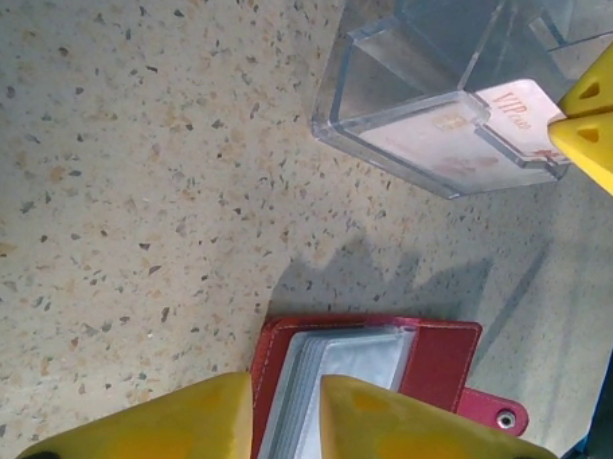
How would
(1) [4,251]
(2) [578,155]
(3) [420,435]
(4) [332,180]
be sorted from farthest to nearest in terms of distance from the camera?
(4) [332,180]
(2) [578,155]
(1) [4,251]
(3) [420,435]

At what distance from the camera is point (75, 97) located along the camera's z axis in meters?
0.110

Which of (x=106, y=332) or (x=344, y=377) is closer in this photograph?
(x=344, y=377)

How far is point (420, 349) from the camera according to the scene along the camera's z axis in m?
0.247

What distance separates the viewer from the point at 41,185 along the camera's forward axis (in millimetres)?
109

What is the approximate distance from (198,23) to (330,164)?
0.068 meters

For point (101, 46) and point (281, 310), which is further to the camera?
point (281, 310)

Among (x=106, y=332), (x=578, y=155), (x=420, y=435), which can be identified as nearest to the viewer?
(x=420, y=435)

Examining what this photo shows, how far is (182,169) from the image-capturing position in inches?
5.31

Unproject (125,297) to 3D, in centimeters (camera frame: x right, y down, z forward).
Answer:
(-4.6, 1.7, 13.2)

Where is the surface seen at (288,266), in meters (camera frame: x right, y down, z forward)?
(-0.006, 0.012, 0.175)

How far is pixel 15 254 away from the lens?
0.357 feet

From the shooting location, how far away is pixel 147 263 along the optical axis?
13.4 centimetres

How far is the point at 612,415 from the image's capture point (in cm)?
69.5

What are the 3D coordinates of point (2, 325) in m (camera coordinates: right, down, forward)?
(-0.066, 0.021, 0.110)

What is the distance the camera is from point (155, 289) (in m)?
0.138

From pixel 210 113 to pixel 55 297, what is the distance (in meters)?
0.060

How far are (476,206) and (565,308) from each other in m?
0.227

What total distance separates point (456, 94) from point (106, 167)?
99mm

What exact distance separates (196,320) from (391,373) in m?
0.101

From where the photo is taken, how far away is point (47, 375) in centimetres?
12.1

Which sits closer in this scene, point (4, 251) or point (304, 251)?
point (4, 251)

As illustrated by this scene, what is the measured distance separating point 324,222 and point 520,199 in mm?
179
